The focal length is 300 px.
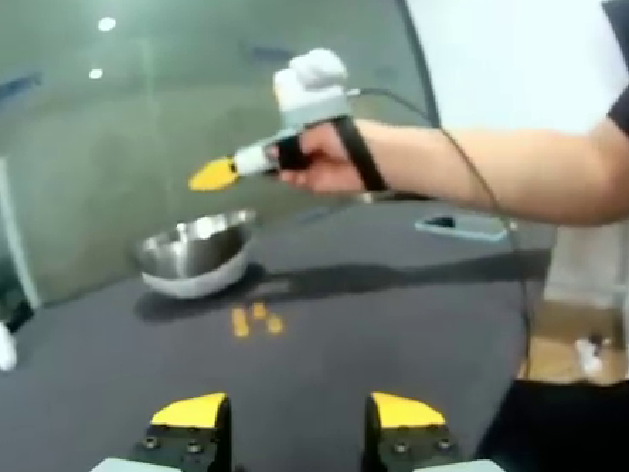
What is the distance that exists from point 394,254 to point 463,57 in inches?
54.42

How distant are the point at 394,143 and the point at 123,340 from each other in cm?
36.5

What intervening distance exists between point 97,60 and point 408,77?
50.35 inches

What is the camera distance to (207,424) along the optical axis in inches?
3.01

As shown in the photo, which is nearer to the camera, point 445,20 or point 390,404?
point 390,404

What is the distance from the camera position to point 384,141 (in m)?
0.268

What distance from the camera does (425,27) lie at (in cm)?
125.5

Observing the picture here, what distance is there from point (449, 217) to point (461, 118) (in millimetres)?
1126

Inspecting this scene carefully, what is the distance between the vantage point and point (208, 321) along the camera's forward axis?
31.1 cm

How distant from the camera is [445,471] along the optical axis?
0.171 ft

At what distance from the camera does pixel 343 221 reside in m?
0.668

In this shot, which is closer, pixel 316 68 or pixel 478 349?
pixel 478 349

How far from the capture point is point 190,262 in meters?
0.315

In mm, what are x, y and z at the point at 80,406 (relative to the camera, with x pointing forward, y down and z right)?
(171, 147, -205)

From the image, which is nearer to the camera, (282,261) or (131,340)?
(131,340)

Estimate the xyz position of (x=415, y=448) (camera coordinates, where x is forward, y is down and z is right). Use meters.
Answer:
(0.064, 0.058, 0.029)

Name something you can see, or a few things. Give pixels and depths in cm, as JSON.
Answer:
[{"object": "dark table", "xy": [404, 321], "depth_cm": 24.5}, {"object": "bowl", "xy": [194, 254], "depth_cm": 31.2}]

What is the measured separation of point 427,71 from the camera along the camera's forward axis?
135.8 centimetres
